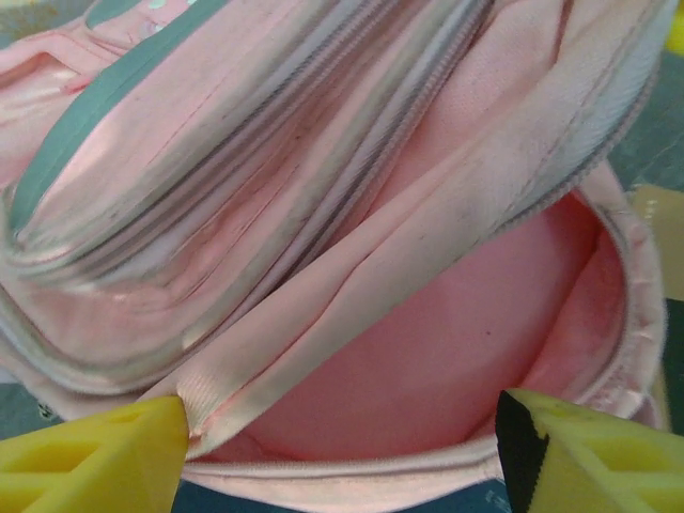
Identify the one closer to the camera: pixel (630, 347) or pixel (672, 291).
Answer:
Pixel (630, 347).
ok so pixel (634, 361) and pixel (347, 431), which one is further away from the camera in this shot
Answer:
Pixel (347, 431).
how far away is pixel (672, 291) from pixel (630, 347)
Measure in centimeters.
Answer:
10.8 cm.
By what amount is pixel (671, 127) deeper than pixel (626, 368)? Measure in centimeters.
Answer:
13.3 cm.
